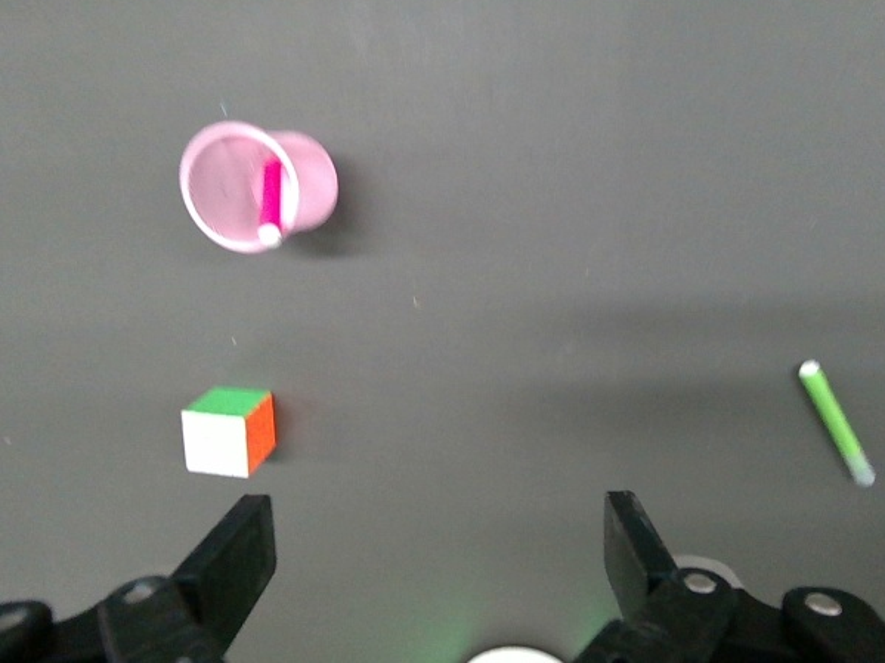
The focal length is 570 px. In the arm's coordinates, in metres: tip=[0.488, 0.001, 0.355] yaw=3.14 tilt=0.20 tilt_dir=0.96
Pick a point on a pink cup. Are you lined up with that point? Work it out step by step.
Pink cup: at (228, 154)
Going straight down, the gripper lands at: (511, 284)
Error right in the image: about -0.221 m
Error up in the image: about 0.118 m
Image right, in the arm's axes = (cos(yaw), sin(yaw)) = (cos(3.14), sin(3.14)) = (-1.000, 0.002)
Image up, in the arm's axes = (-sin(yaw), cos(yaw)) = (-0.002, -1.000)
Move = error right * image right + error up * image up = -0.221 * (-1.000, 0.002) + 0.118 * (-0.002, -1.000) = (0.221, -0.118) m
Goal = tip + move = (0.488, 0.001) + (0.221, -0.118) = (0.709, -0.117) m
Distance to move = sqrt(0.221^2 + (-0.118)^2) = 0.251 m
Lined up (within 0.02 m)? 0.251 >= 0.02, so no
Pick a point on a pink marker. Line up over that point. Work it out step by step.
Pink marker: at (271, 219)
Going straight down, the gripper lands at: (511, 284)
Error right in the image: about -0.170 m
Error up in the image: about 0.069 m
Image right, in the arm's axes = (cos(yaw), sin(yaw)) = (cos(3.14), sin(3.14)) = (-1.000, 0.002)
Image up, in the arm's axes = (-sin(yaw), cos(yaw)) = (-0.002, -1.000)
Move = error right * image right + error up * image up = -0.170 * (-1.000, 0.002) + 0.069 * (-0.002, -1.000) = (0.170, -0.069) m
Goal = tip + move = (0.488, 0.001) + (0.170, -0.069) = (0.658, -0.068) m
Distance to move = sqrt(0.170^2 + (-0.069)^2) = 0.183 m
Lined up already (within 0.02 m)? 0.183 >= 0.02, so no
